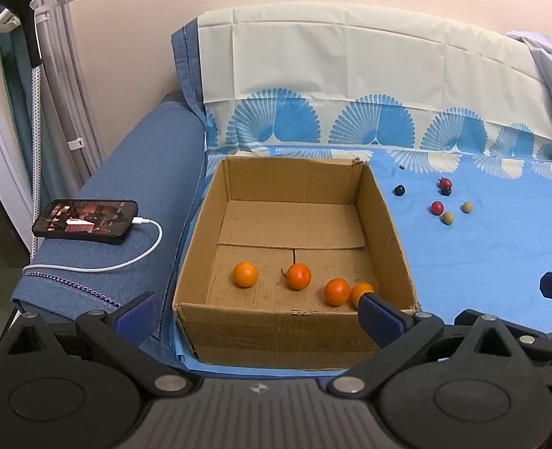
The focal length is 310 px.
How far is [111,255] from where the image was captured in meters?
0.339

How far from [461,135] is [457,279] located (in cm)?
58.0

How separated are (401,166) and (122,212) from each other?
2.314 feet

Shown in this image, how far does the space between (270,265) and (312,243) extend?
0.092 meters

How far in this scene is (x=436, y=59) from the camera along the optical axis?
721 mm

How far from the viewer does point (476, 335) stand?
0.075m

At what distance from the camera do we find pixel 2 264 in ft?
2.928

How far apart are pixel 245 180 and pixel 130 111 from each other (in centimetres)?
68.0

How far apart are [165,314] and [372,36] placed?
32.77 inches

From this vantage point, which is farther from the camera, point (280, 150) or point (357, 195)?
point (280, 150)

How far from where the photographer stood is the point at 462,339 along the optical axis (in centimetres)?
8.1

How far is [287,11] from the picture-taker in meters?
0.667

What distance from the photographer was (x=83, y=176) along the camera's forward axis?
823 millimetres

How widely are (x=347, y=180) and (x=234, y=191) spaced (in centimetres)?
22.9

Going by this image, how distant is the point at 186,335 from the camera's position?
0.345 metres

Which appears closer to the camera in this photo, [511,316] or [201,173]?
[511,316]

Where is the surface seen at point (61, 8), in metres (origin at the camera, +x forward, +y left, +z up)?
(0.622, 0.708, 0.727)

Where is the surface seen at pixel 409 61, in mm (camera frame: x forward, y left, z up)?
(729, -395, 469)

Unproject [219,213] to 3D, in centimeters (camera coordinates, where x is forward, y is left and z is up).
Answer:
(55.5, 10.4, 2.0)

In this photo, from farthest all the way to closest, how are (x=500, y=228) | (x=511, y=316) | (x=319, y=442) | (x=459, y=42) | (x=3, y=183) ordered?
1. (x=3, y=183)
2. (x=459, y=42)
3. (x=500, y=228)
4. (x=511, y=316)
5. (x=319, y=442)

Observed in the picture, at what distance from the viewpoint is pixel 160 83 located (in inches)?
35.99

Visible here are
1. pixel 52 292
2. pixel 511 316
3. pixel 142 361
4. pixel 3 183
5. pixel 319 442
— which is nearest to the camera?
pixel 319 442

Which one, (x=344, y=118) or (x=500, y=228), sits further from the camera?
(x=344, y=118)
